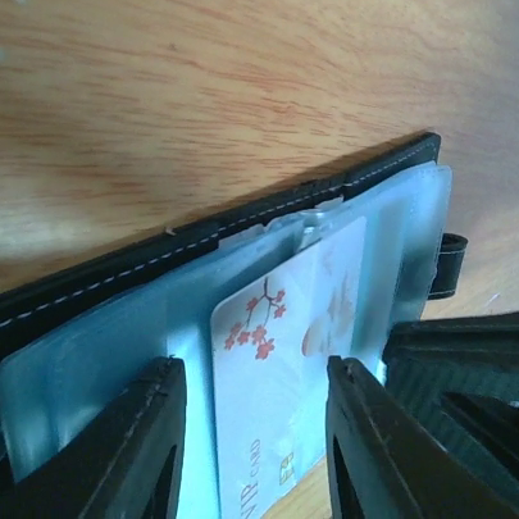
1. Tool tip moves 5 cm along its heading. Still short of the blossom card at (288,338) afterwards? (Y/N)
N
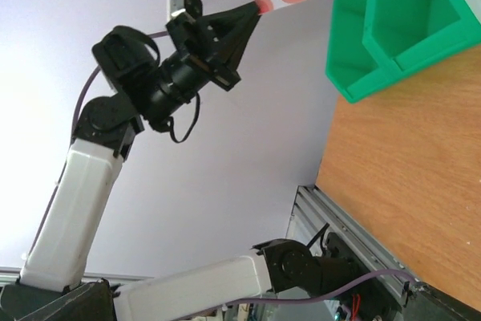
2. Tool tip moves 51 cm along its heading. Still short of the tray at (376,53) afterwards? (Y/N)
N
